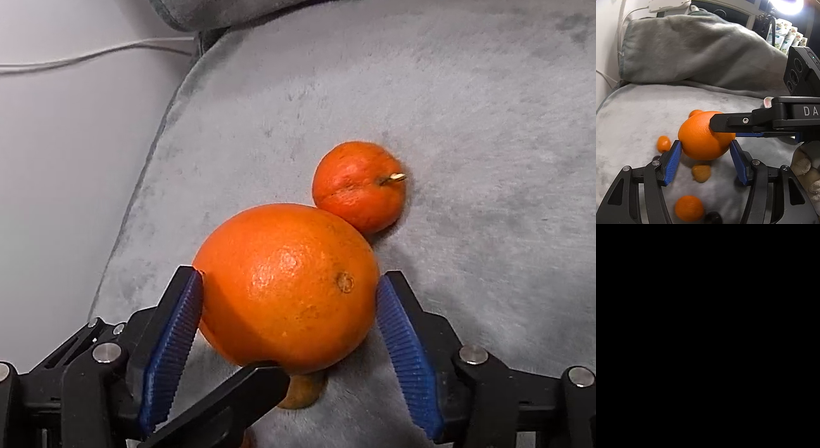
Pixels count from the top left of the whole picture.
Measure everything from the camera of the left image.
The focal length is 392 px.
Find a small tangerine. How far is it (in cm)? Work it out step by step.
Location: (359, 187)
Endpoints: (321, 159), (403, 209)
Size in the image = sqrt((403 - 321)^2 + (209 - 159)^2) = 96 px
True size ≈ 4.1 cm
Depth = focal length * true size / size in the image = 392 * 4.1 / 96 = 16.7 cm
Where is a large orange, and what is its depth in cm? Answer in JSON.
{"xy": [285, 292], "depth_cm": 11.3}
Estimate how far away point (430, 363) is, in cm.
7.3
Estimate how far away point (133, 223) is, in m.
0.339
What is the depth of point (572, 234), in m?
0.113
